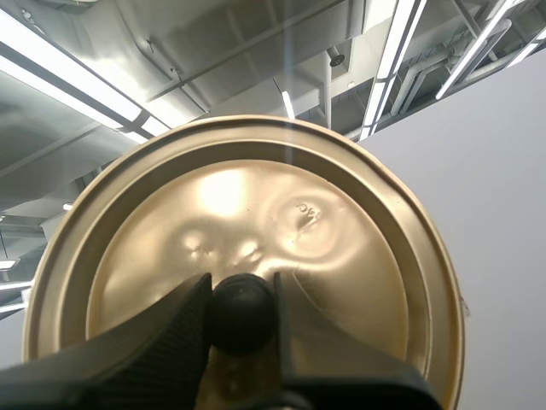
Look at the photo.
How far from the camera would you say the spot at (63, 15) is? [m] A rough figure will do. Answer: about 1.48 meters
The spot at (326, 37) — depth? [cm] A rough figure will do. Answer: about 210 centimeters
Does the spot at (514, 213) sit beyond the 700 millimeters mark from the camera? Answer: no
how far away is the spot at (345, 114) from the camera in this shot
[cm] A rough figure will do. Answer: about 352 centimeters
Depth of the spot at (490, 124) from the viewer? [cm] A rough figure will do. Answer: about 50 centimeters
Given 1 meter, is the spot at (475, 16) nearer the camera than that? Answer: no
